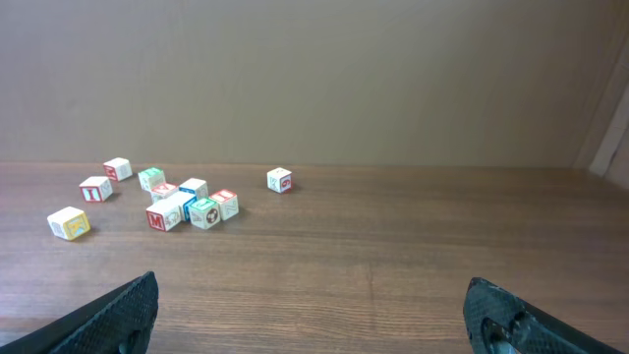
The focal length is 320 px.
Estimate how far from the lens the spot at pixel <141, 90> is. (in meters) Return JSON.
Answer: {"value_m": 0.585}
Estimate how far from the lens the spot at pixel <57, 196> is. (in meters) Return JSON.
Answer: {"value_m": 0.512}
Estimate how far from the lens the spot at pixel <60, 281> is. (in meters) Return JSON.
Answer: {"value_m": 0.346}
Estimate how far from the lens the spot at pixel <279, 87> is. (in meters) Return JSON.
Answer: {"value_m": 0.580}
Estimate how far from the lens the spot at pixel <142, 90> is. (in meters) Return JSON.
Answer: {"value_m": 0.585}
